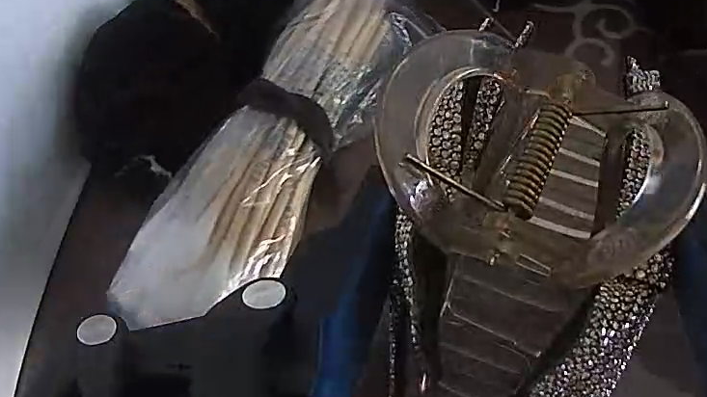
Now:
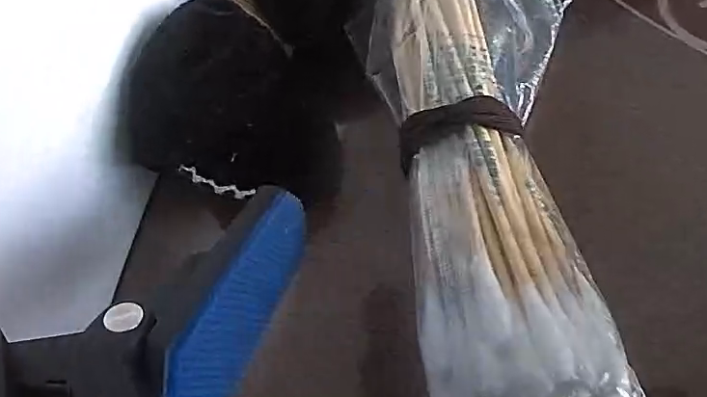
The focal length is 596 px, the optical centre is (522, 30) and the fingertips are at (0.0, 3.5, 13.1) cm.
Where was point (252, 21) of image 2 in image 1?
[202, 27]
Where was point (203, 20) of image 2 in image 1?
[158, 20]
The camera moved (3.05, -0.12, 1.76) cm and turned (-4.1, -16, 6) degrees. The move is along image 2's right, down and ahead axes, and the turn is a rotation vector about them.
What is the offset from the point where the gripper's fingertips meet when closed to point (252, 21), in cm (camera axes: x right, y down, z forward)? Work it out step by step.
Same point in image 1: (202, 27)
Lens distortion: noticeable, but triangulation still works here
Without the rotation = (202, 27) rotated by (4.1, 16, -6) degrees = (392, 9)
Parallax in x = 392 - 252 = 140 px
Pixels from centre = 392 - 522 = -130 px
Depth = (focal length * move right - pixels from centre * move ahead) / parallax = (596 * 3.05 - (-130) * 1.76) / 140 = (1817.8 - (-228.8)) / 140 = 2046.6 / 140 = 14.6 cm
Right of the camera ≈ -7.1 cm
Down from the camera ≈ -0.2 cm
From the fingertips = (right, down, depth) - fingertips = (-7.1, -0.2, 14.6) - (0.0, 3.5, 13.1) = (-7.1, -3.7, 1.5) cm
Would closing now pinch that exact spot? no
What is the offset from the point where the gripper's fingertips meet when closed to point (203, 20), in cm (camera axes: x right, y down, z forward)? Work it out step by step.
Same point in image 1: (158, 20)
Lens distortion: noticeable, but triangulation still works here
Without the rotation = (158, 20) rotated by (4.1, 16, -6) degrees = (356, 6)
Parallax in x = 356 - 203 = 153 px
Pixels from centre = 356 - 522 = -166 px
Depth = (focal length * move right - pixels from centre * move ahead) / parallax = (596 * 3.05 - (-166) * 1.76) / 153 = (1817.8 - (-292.16)) / 153 = 2109.96 / 153 = 13.8 cm
Right of the camera ≈ -8.3 cm
Down from the camera ≈ -0.3 cm
From the fingertips = (right, down, depth) - fingertips = (-8.3, -0.3, 13.8) - (0.0, 3.5, 13.1) = (-8.3, -3.8, 0.7) cm
Would closing now pinch that exact spot? no
